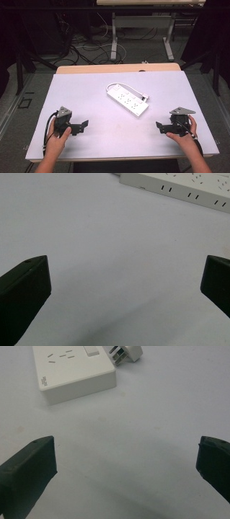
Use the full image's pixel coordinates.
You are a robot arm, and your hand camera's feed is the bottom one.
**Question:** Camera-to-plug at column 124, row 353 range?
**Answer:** Maybe 20.5cm.

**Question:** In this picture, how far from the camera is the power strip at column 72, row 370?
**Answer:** The depth is 17.4cm.

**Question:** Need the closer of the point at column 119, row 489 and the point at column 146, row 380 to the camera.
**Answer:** The nearer one is the point at column 119, row 489.

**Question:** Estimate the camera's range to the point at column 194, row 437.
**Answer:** About 15.7cm.

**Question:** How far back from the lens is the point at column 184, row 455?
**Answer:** It's roughly 14.7cm from the lens.

